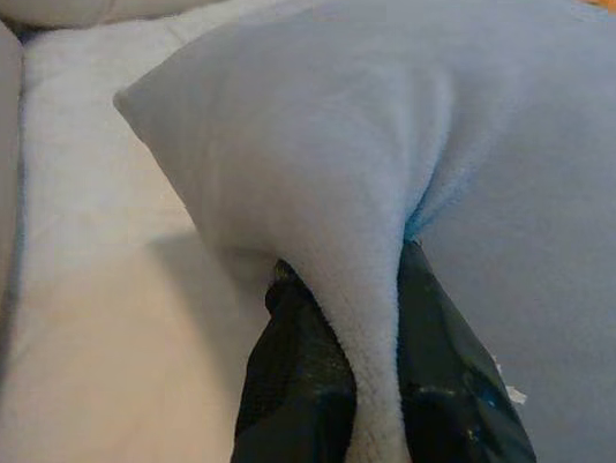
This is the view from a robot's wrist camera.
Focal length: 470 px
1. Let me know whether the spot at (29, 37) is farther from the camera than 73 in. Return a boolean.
false
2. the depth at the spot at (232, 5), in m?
0.886 m
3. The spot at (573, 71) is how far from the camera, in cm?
12.4 cm
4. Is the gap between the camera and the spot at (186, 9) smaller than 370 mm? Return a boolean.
false
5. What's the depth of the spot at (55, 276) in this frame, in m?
0.372 m
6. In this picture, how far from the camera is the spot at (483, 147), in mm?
108 mm
